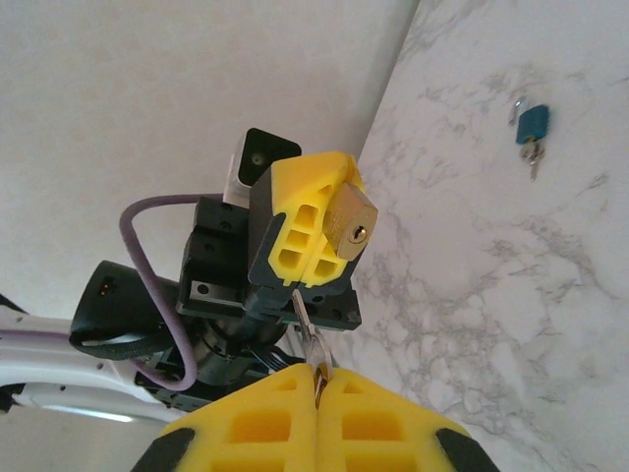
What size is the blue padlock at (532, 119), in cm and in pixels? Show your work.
Real span ≈ 2.7 cm
Edge pixels: (532, 107), (532, 141)
Span in the image = 141 - 107 = 34 px
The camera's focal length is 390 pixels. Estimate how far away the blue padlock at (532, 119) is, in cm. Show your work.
Depth = focal length × real span / span in the image = 390 × 2.7 / 34 = 31.0 cm
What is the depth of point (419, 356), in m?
0.359
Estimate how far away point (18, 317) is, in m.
0.351
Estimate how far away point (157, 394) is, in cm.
30.0
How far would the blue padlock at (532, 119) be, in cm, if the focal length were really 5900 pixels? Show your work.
Depth = focal length × real span / span in the image = 5900 × 2.7 / 34 = 468.5 cm
